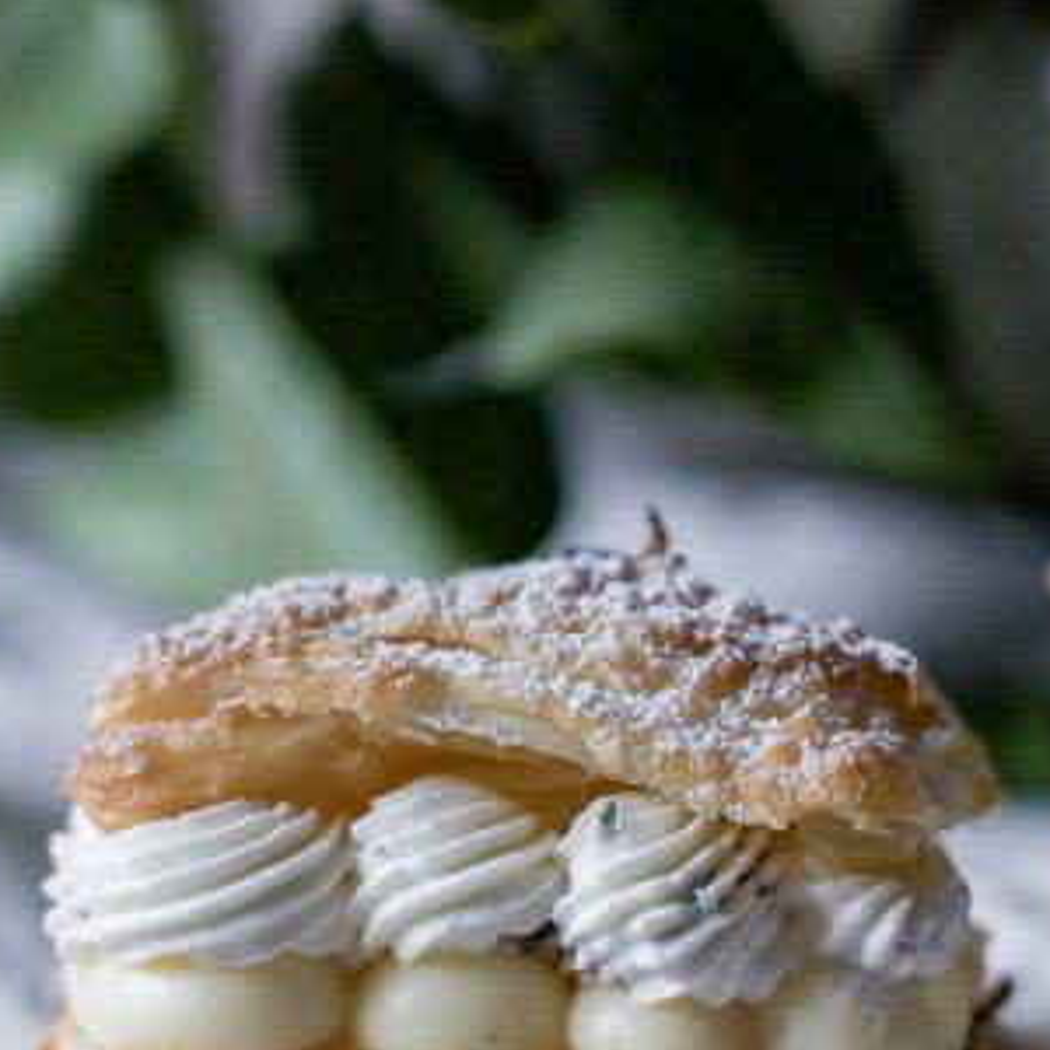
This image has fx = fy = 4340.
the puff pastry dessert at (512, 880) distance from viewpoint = 0.420 m
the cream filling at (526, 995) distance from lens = 0.422 m
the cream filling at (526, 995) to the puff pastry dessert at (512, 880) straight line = 0.012 m
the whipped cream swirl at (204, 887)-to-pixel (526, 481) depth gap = 0.173 m
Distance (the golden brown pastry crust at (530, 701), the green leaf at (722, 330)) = 0.159 m
